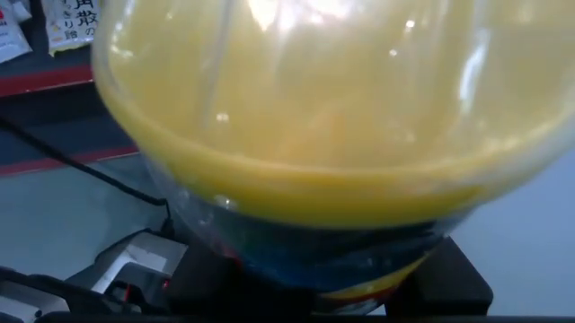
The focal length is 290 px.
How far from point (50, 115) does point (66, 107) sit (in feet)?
0.186

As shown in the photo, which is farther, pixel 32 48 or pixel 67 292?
pixel 32 48

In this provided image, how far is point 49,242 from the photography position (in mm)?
943

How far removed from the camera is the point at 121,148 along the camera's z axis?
101.1cm

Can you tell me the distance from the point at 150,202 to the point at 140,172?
0.572 ft

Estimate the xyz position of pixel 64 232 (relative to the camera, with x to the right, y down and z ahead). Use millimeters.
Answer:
(-707, 231, 945)

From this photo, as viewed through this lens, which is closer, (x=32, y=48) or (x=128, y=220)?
(x=32, y=48)

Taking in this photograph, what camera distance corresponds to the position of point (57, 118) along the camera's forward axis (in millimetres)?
1011

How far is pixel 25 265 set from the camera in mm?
943

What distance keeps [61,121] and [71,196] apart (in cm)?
26.6

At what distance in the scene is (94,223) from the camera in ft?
3.093

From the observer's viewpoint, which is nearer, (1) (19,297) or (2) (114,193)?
(1) (19,297)

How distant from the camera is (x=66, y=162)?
990mm

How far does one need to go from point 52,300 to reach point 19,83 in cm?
52.5

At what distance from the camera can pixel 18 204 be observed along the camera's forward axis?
0.961 metres

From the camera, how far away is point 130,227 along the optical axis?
3.097 ft

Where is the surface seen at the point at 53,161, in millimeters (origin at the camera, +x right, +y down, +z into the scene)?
(-771, 3, 984)
